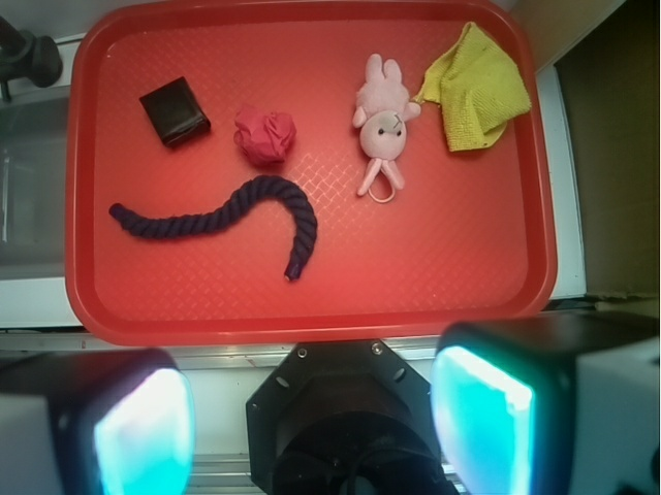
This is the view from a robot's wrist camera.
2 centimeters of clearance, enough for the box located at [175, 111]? no
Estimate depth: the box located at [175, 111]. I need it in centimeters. approximately 27.3 centimeters
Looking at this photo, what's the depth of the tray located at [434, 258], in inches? approximately 11.4 inches
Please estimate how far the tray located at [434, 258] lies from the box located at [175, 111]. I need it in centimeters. approximately 24.9 centimeters
